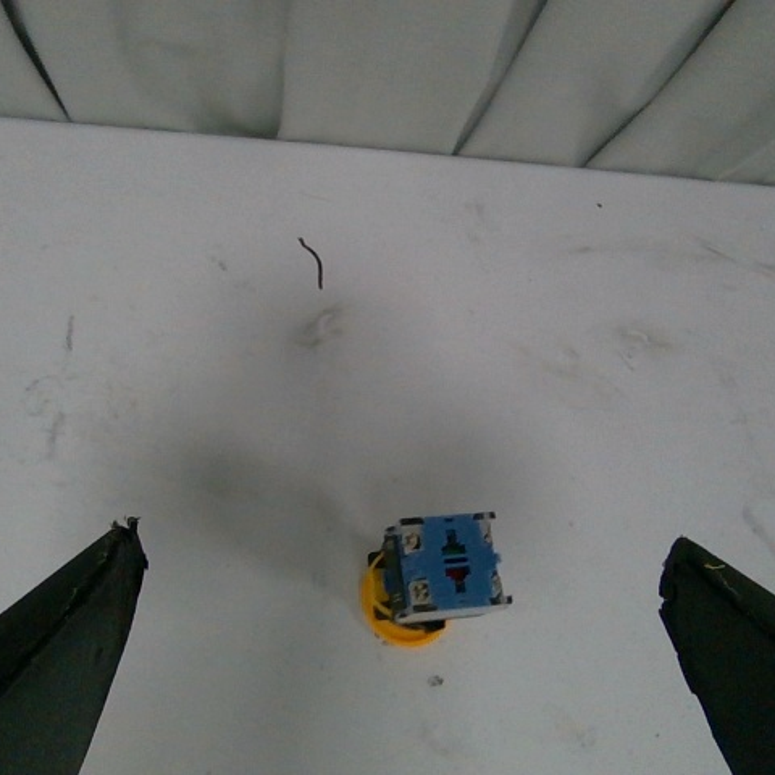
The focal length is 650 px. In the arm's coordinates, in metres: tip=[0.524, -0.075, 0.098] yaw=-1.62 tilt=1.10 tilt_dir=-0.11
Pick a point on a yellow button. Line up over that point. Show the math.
Yellow button: pixel (443, 575)
Spot straight below the gripper: (297, 693)
Gap right in the image ≈ 0.037 m
Gap up in the image ≈ 0.024 m
Image right, in the arm's axes = (cos(yaw), sin(yaw)) = (cos(-1.62), sin(-1.62)) = (-0.049, -0.999)
Image up, in the arm's axes = (-sin(yaw), cos(yaw)) = (0.999, -0.049)
Move = gap right * image right + gap up * image up = 0.037 * (-0.049, -0.999) + 0.024 * (0.999, -0.049) = (0.022, -0.038) m
Goal = tip + move = (0.524, -0.075) + (0.022, -0.038) = (0.546, -0.113) m
Length of the move = sqrt(0.022^2 + (-0.038)^2) = 0.044 m
Lined up before moving (within 0.02 m)? 0.044 >= 0.02, so no
